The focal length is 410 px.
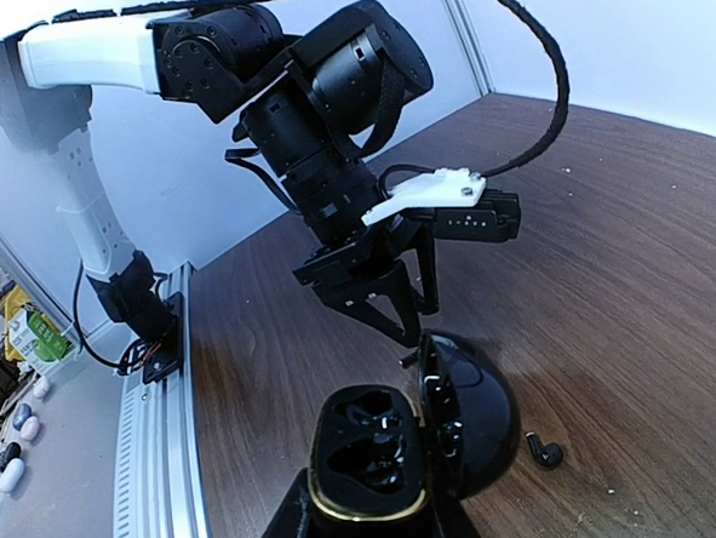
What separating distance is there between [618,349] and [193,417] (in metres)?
0.42

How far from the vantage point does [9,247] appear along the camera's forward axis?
592 mm

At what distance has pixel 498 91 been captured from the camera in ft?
2.58

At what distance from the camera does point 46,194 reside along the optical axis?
0.59 m

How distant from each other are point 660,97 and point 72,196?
2.509 feet

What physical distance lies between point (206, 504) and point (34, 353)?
2.175ft

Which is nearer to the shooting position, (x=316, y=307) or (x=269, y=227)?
(x=316, y=307)

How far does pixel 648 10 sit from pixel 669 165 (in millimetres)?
215

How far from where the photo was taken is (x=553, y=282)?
0.34 m

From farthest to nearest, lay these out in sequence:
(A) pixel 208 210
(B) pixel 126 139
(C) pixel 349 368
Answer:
(A) pixel 208 210, (B) pixel 126 139, (C) pixel 349 368

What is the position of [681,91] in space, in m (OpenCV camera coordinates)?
(0.432, -0.238, 0.394)

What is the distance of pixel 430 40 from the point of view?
0.73m

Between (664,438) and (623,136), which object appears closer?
(664,438)

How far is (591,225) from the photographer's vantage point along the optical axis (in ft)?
1.20

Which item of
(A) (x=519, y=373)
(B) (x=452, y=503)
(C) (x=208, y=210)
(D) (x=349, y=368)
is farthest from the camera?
(C) (x=208, y=210)

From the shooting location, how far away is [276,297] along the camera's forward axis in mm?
520

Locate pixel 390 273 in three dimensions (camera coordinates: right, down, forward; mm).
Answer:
(20, 3, 257)

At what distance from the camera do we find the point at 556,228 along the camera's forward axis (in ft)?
1.27

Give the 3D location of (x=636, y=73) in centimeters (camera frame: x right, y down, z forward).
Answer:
(39.8, -28.0, 44.7)

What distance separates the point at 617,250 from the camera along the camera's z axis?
327 mm

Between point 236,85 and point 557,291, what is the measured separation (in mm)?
298

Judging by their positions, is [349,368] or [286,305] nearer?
[349,368]

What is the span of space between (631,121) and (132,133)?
2.611 feet
